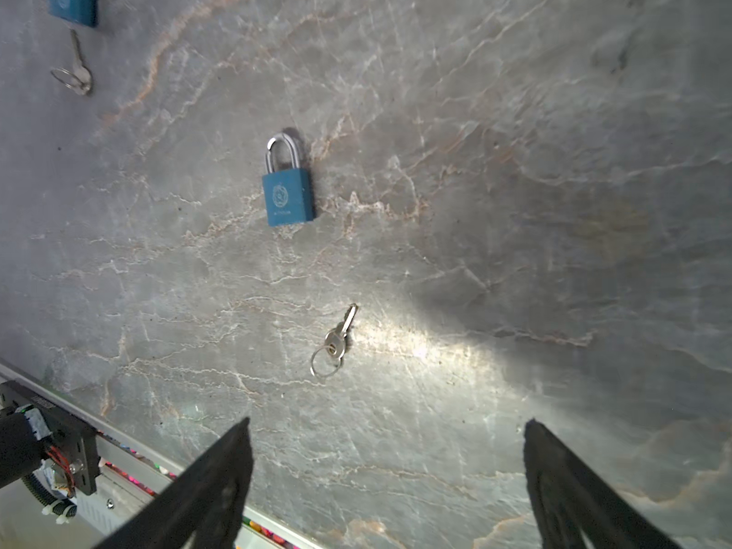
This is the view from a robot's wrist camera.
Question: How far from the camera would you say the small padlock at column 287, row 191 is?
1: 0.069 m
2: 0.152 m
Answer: 2

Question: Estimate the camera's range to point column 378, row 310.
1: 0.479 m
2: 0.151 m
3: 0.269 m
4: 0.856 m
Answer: 2

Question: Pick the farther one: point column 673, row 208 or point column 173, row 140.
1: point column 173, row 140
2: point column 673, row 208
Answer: 1

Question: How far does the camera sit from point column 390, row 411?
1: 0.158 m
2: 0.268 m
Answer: 1

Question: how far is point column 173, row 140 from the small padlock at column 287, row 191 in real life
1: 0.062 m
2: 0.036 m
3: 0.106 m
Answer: 3

